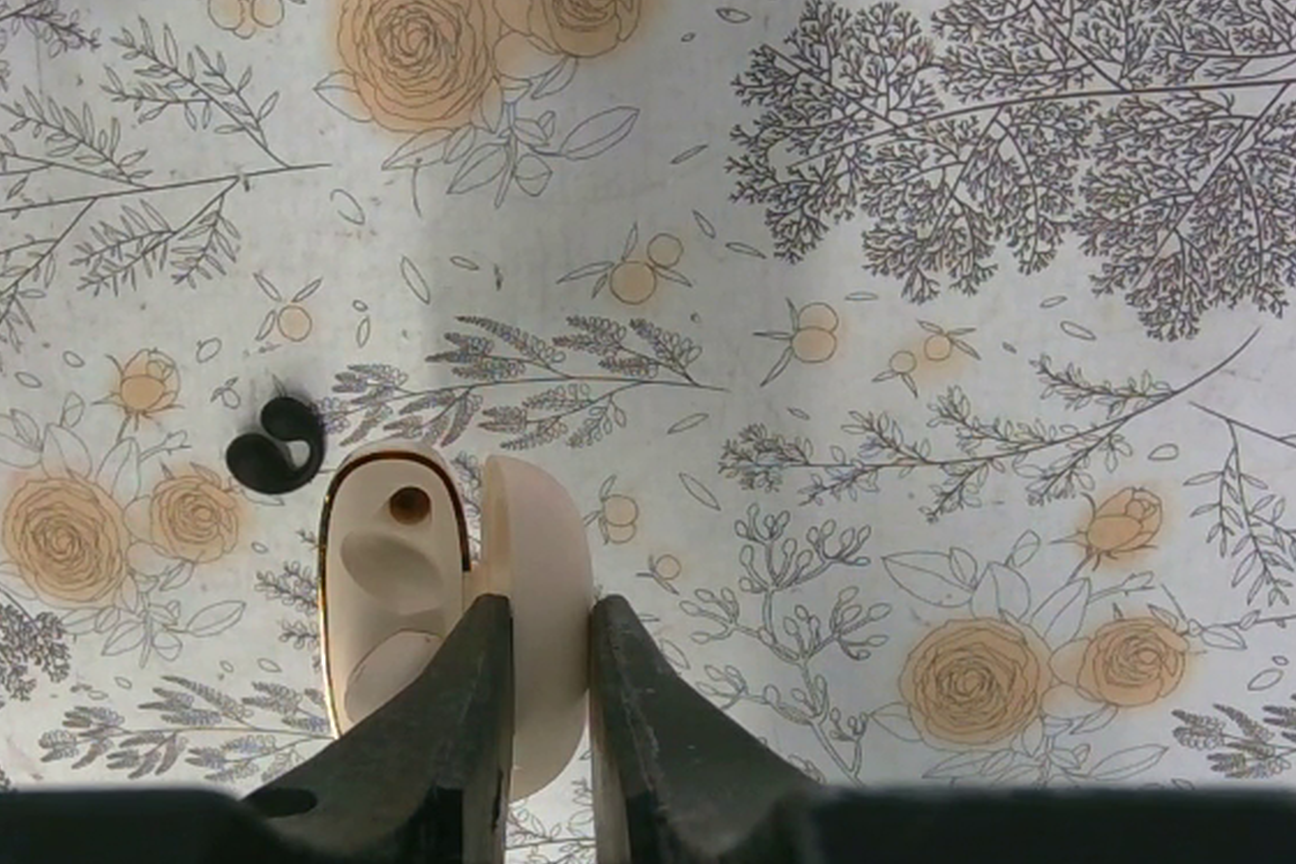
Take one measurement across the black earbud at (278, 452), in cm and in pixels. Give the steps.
Real size ~ 2.7 cm
Edge pixels: (247, 487), (315, 414)
Size in pixels = sqrt((315 - 247)**2 + (487 - 414)**2) = 100 px
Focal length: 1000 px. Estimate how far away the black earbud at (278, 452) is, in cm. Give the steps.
Depth = focal length * real size / size in pixels = 1000 * 2.7 / 100 = 27.0 cm
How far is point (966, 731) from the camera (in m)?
0.276
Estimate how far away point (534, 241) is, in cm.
25.0
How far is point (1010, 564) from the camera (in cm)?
26.1
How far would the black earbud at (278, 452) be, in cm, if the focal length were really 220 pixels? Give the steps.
Depth = focal length * real size / size in pixels = 220 * 2.7 / 100 = 5.9 cm
